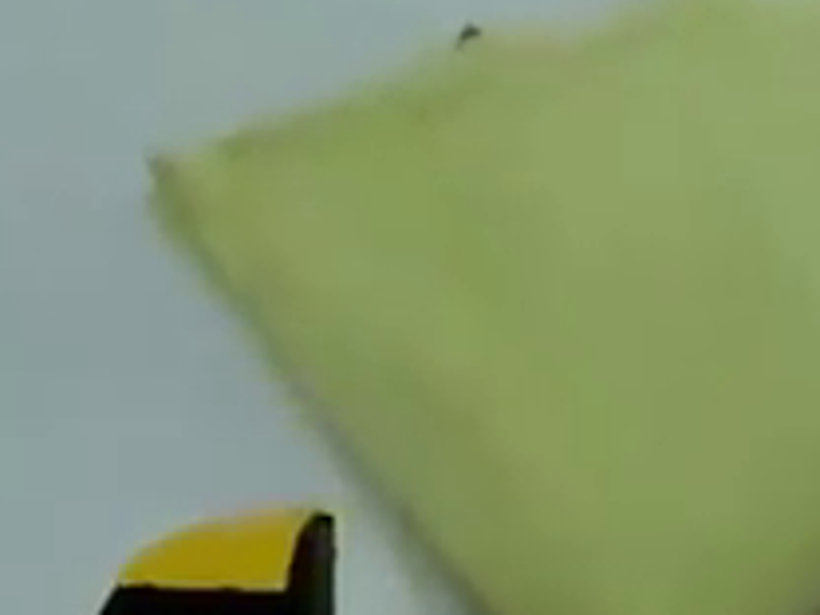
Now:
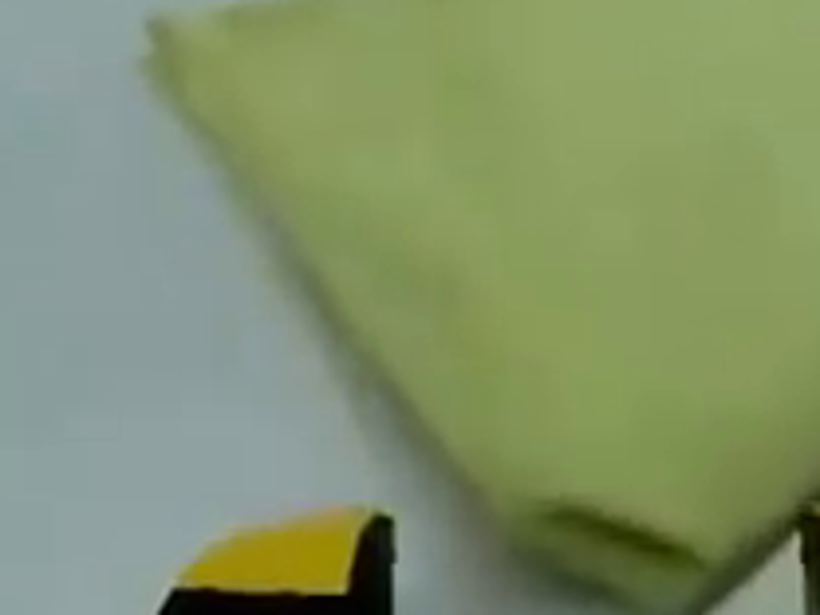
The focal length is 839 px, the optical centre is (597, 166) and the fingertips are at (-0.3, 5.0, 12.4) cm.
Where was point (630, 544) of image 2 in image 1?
out of view
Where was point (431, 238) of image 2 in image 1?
[447, 377]
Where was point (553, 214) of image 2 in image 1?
[564, 340]
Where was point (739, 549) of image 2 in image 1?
out of view
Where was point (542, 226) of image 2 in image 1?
[553, 354]
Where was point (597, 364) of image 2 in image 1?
[616, 496]
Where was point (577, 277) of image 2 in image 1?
[591, 407]
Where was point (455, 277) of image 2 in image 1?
[471, 410]
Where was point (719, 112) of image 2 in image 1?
[720, 211]
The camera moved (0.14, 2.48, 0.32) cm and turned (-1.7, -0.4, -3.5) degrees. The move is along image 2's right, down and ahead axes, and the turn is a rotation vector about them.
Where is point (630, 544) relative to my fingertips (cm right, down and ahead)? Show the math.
Match in image 1: out of view, so can't triangulate
Depth ≈ 13.4 cm
Right of the camera ≈ 0.6 cm
Down from the camera ≈ 6.5 cm
Offset = (right, down, depth) − fingertips = (0.6, 6.5, 13.4) − (-0.3, 5.0, 12.4) = (0.9, 1.5, 1.0) cm
If I closed now, would that point be between the fingertips? maybe
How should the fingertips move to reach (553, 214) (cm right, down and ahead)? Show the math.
Match in image 1: (564, 340)
Lens distortion: small
Without the rotation = (564, 340) rotated by (1.7, 0.4, 3.5) degrees = (560, 312)
Disparity in y = 312 − 214 = 98 px
Pixels from centre = 312 − 166 = 146 px
Depth = (focal length × move down − pixels from centre × move ahead) ÷ disparity = (839 × 2.48 − 146 × 0.32) ÷ 98 = (2080.72 − 46.72) ÷ 98 = 2034 ÷ 98 = 20.8 cm
Right of the camera = (x − centre x) × depth ÷ focal length = (553 − 597) × 20.8 ÷ 839 = -1.1 cm
Down from the camera = (y − centre y) × depth ÷ focal length = (214 − 166) × 20.8 ÷ 839 = 1.2 cm
Offset = (right, down, depth) − fingertips = (-1.1, 1.2, 20.8) − (-0.3, 5.0, 12.4) = (-0.8, -3.8, 8.4) cm
If I closed now, would that point be between the fingertips? no
